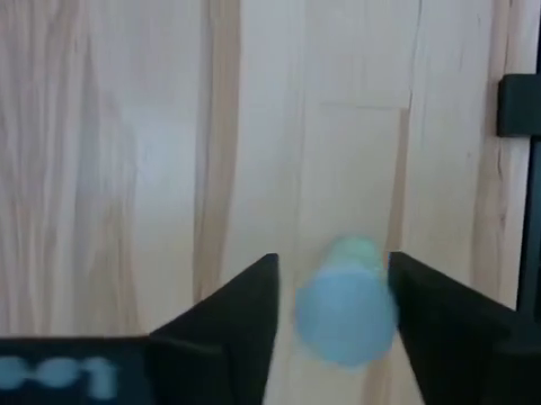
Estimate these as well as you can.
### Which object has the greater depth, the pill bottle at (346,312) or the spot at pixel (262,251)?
The spot at pixel (262,251)

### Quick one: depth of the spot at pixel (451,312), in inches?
2.6in

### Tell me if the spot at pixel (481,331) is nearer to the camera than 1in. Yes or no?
No

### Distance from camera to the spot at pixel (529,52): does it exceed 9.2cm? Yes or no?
Yes

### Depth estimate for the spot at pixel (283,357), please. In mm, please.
172mm

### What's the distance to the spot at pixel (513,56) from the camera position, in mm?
170mm

